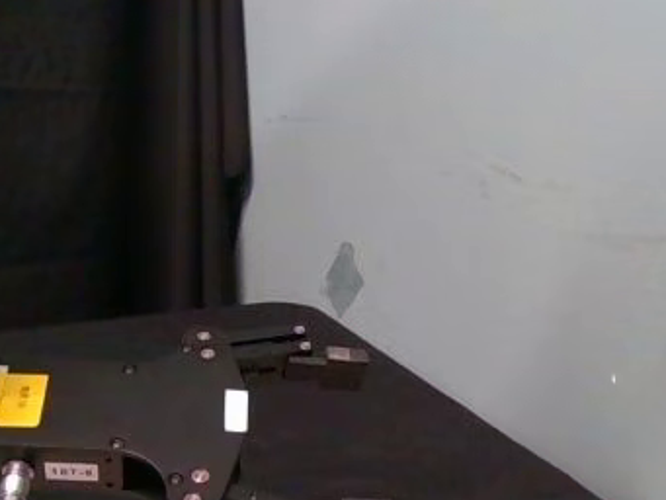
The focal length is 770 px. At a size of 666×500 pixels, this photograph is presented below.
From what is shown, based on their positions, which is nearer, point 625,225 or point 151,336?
point 625,225

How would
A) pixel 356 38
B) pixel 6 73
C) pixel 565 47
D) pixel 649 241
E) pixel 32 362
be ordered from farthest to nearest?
pixel 6 73, pixel 356 38, pixel 565 47, pixel 649 241, pixel 32 362

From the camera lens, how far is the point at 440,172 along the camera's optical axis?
0.611 m

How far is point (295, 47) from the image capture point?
79.4 cm

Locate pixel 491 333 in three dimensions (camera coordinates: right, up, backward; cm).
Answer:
(11.9, -6.3, -57.1)

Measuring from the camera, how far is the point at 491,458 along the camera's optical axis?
513 mm

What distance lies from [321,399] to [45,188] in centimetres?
45.2

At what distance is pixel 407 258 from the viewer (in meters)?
0.659

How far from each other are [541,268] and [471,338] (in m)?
0.095

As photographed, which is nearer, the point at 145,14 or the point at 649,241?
the point at 649,241

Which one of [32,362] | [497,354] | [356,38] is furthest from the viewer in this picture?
[356,38]

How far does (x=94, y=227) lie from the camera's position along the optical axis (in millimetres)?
908

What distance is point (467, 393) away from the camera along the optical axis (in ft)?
1.957

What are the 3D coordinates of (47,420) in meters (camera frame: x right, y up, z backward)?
(-0.097, -0.058, -0.260)

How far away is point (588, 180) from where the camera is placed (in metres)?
0.483

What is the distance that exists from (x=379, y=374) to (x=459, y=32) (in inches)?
10.92

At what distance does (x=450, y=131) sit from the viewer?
0.598 meters

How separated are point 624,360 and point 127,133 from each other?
640 millimetres

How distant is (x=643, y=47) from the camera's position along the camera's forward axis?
1.462ft

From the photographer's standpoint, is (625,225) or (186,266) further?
(186,266)

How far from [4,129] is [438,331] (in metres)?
0.516

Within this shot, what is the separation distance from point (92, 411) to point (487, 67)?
0.395m

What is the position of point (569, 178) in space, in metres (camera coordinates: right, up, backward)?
(0.153, 0.045, -0.498)
